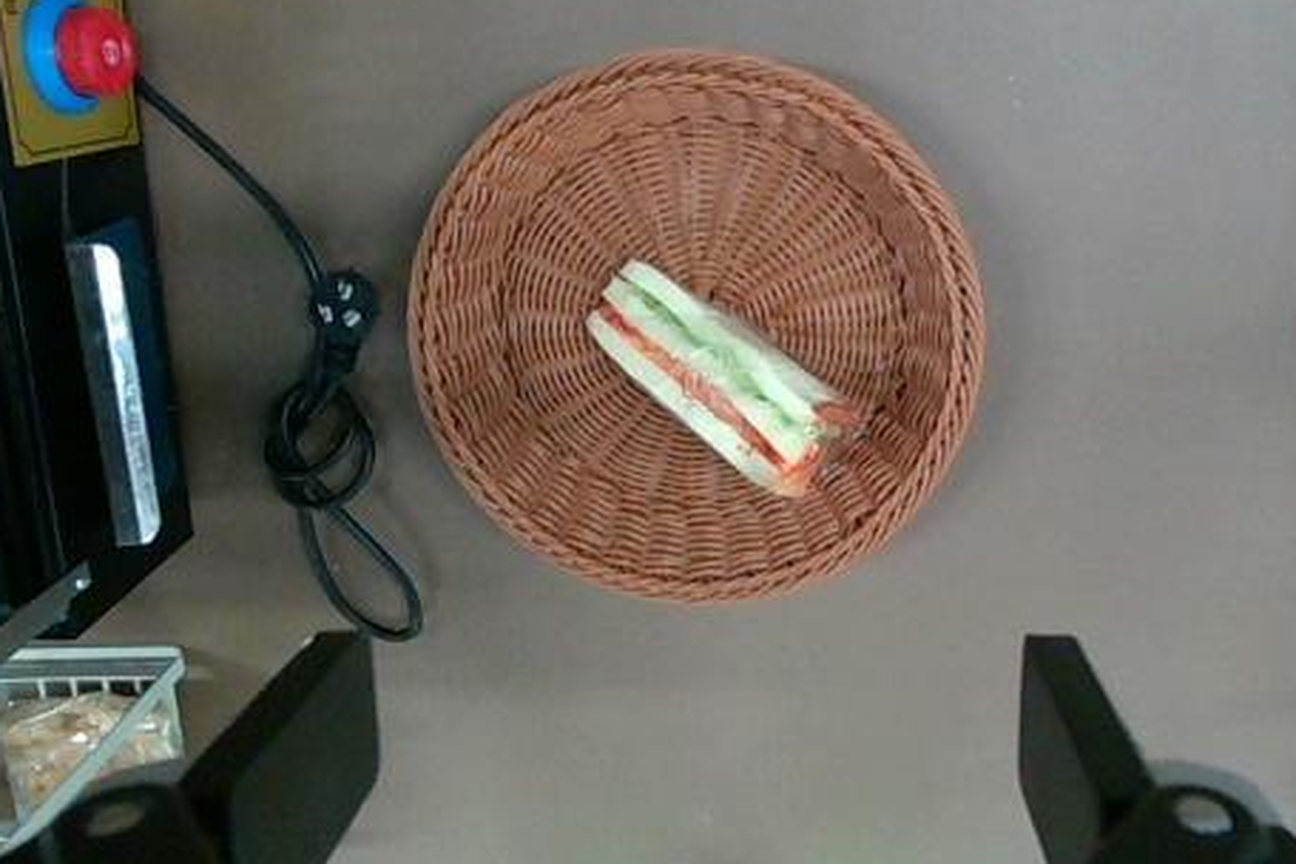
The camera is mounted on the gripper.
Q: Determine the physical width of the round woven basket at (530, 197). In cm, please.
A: 29.2
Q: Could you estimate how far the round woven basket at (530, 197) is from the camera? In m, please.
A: 0.578
